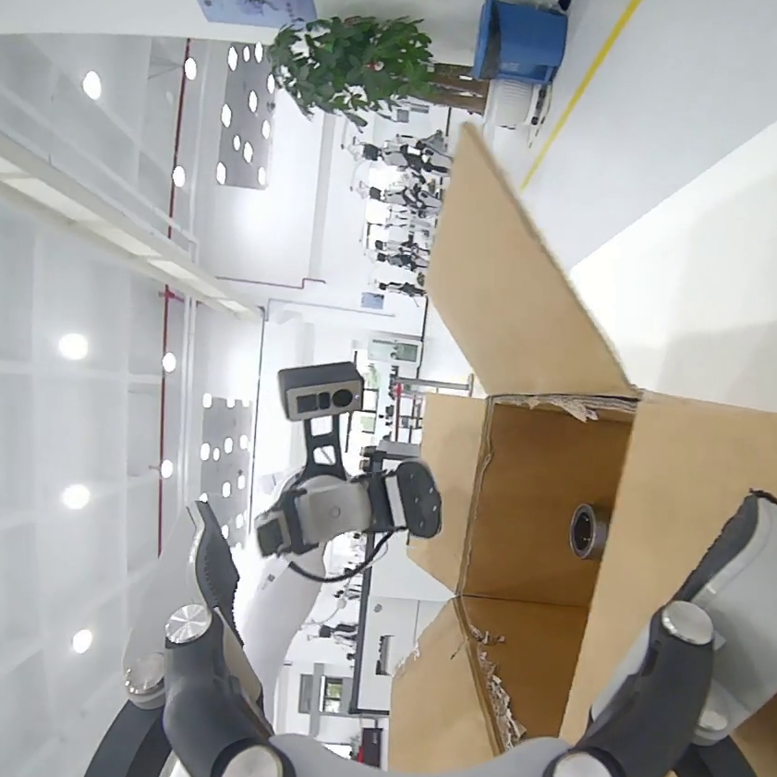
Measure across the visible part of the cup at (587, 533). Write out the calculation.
Real size ≈ 4.7 cm
Opposite edges: (584, 558), (592, 505)
Size in pixels = √((592 - 584)² + (558 - 505)²) = 54 px
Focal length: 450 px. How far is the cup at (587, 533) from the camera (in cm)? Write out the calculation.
Depth = focal length × real size / size in pixels = 450 × 4.7 / 54 = 39.2 cm
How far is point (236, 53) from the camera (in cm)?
479.9
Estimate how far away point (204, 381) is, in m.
5.800
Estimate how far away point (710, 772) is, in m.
0.080
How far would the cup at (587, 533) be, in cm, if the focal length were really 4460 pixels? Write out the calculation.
Depth = focal length × real size / size in pixels = 4460 × 4.7 / 54 = 388.2 cm
